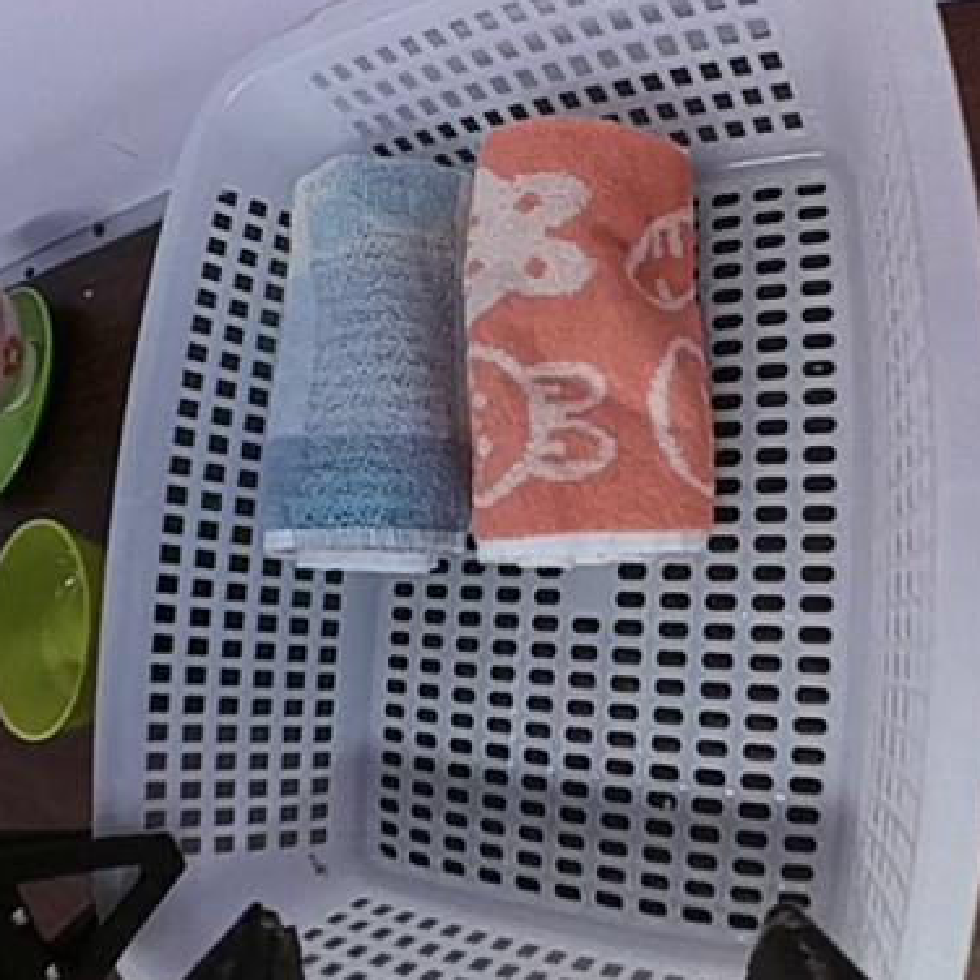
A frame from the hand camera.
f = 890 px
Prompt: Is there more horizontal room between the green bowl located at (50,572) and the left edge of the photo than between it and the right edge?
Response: No

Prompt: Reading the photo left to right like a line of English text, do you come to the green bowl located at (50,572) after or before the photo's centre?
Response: Before

